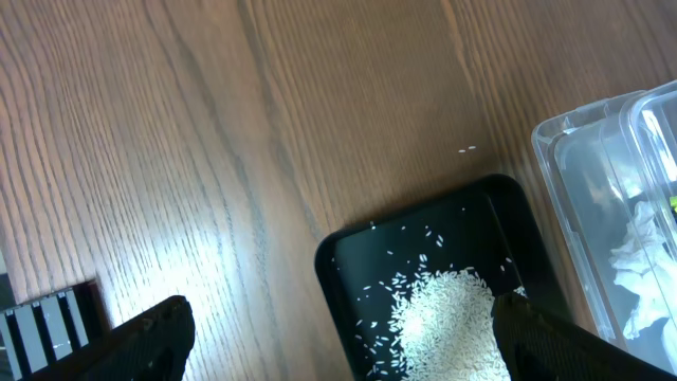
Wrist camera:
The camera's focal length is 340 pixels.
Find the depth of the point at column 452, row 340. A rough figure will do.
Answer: 0.31 m
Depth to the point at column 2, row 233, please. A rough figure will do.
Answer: 0.29 m
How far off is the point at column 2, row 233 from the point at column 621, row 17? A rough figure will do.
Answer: 0.63 m
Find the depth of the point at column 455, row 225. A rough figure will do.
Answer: 0.32 m
